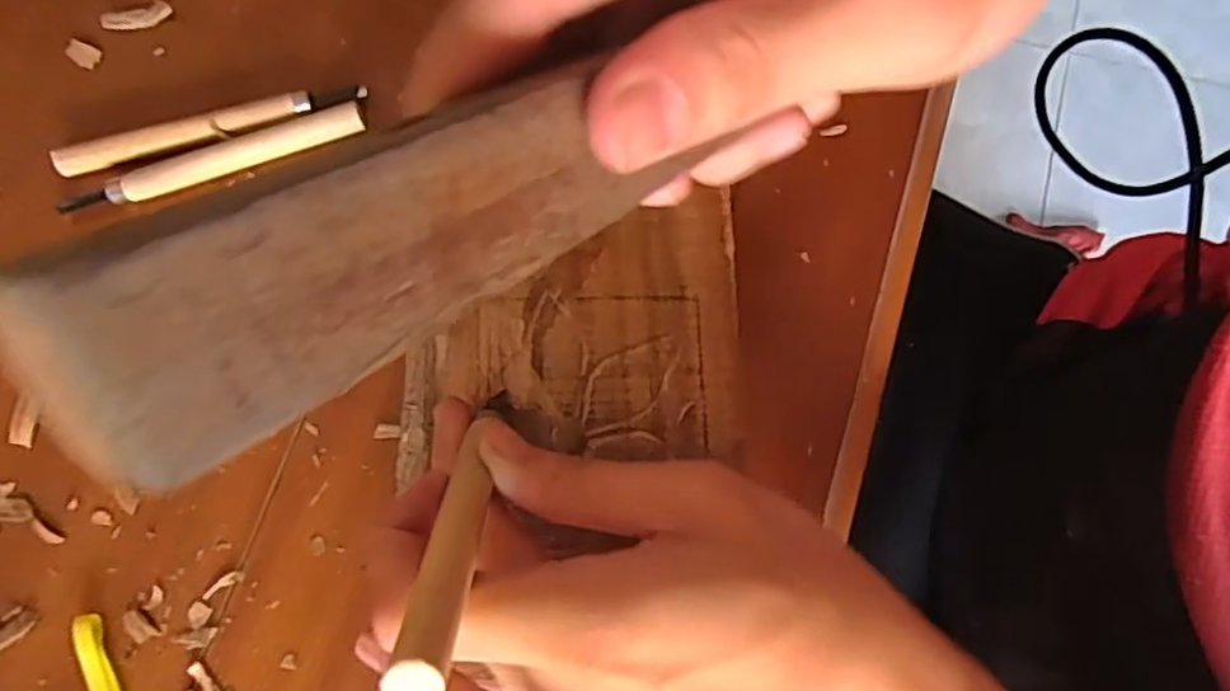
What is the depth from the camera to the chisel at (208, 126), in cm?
32.0
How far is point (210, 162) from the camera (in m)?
0.313
